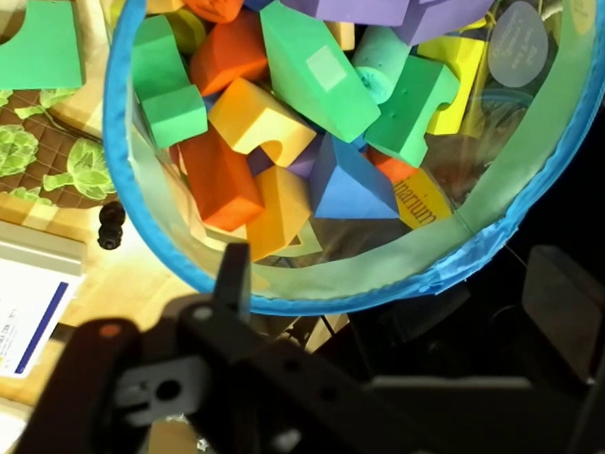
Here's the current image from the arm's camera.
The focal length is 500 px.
Seen from the camera, the small green block seen at (176, 115) lies at a depth of 33.1cm.
In reality, the small green block seen at (176, 115) is 3.8cm wide.
